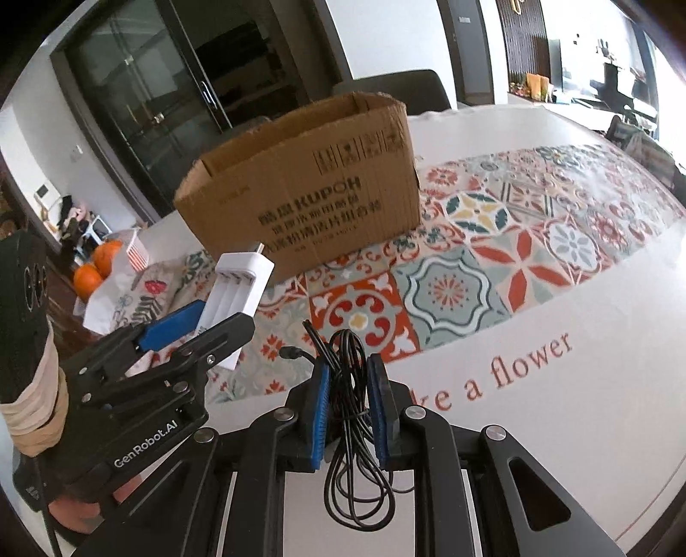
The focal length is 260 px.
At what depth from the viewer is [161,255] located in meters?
0.481

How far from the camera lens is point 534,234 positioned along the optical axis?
0.823 feet

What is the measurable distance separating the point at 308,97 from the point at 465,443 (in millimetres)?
1744

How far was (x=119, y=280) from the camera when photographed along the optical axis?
29.2cm

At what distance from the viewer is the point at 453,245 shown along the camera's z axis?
27.4 cm

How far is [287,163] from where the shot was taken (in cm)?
20.2

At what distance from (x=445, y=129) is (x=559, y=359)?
0.520 meters

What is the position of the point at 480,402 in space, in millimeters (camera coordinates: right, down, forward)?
(104, 85, 176)

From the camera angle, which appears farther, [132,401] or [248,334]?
[248,334]

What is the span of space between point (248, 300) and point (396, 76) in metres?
0.854

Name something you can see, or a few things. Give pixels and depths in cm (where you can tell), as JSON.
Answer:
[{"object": "table", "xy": [557, 385], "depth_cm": 15.9}, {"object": "coiled black cable", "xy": [349, 411]}]

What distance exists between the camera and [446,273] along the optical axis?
0.255m

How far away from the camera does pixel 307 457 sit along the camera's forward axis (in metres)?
0.064

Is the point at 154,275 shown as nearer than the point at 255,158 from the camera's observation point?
No

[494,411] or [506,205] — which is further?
[506,205]

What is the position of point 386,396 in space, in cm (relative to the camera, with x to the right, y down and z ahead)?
(1.4, 3.5, 8.6)

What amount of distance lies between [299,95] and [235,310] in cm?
165.5

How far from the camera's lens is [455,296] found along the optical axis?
0.237 meters
